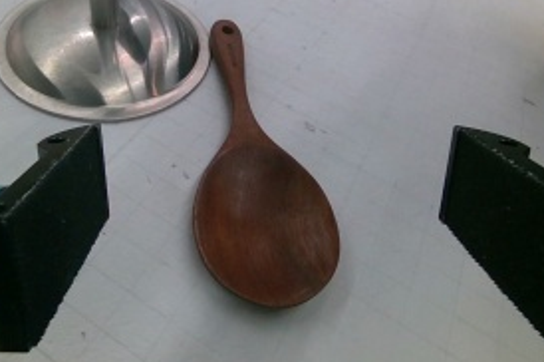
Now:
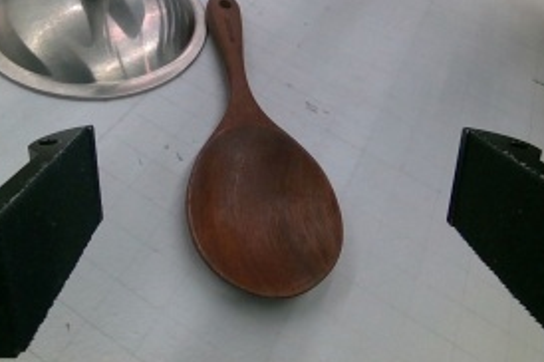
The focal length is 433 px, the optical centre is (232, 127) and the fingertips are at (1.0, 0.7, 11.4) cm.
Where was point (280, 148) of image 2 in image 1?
[281, 166]
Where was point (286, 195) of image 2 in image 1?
[287, 211]
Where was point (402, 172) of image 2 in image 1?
[396, 188]
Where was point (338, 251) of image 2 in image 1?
[335, 263]
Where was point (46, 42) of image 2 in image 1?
[60, 68]
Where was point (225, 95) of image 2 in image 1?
[229, 116]
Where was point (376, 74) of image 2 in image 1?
[371, 95]
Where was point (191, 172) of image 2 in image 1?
[197, 189]
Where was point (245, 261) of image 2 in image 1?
[248, 273]
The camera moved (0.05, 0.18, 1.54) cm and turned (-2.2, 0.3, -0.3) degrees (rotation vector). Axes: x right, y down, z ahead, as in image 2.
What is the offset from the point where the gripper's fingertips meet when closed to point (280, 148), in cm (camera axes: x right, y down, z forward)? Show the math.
Same point in image 1: (281, 166)
Lens distortion: small
With the camera's turn undone = (281, 166) rotated by (2.2, -0.3, 0.3) degrees = (278, 150)
Disparity in x = 278 − 280 = -2 px, too small to triangulate
Estimated depth ≈ 22.9 cm
Right of the camera = (x − centre x) × depth / focal length = (280 − 232) × 22.9 / 433 = 2.5 cm
Down from the camera = (y − centre y) × depth / focal length = (148 − 127) × 22.9 / 433 = 1.1 cm
From the fingertips = (right, down, depth) − fingertips = (2.5, 1.1, 22.9) − (1.0, 0.7, 11.4) = (1.5, 0.4, 11.5) cm
If I closed now, would that point be between the fingertips? no
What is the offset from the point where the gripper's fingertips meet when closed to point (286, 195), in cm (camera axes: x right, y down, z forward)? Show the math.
Same point in image 1: (287, 211)
Lens distortion: small
With the camera's turn undone = (287, 211) rotated by (2.2, -0.3, 0.3) degrees = (284, 194)
Disparity in x = 284 − 286 = -2 px, too small to triangulate
Estimated depth ≈ 21.7 cm
Right of the camera = (x − centre x) × depth / focal length = (286 − 232) × 21.7 / 433 = 2.7 cm
Down from the camera = (y − centre y) × depth / focal length = (195 − 127) × 21.7 / 433 = 3.4 cm
From the fingertips = (right, down, depth) − fingertips = (2.7, 3.4, 21.7) − (1.0, 0.7, 11.4) = (1.7, 2.7, 10.3) cm
If I closed now, would that point be between the fingertips? no
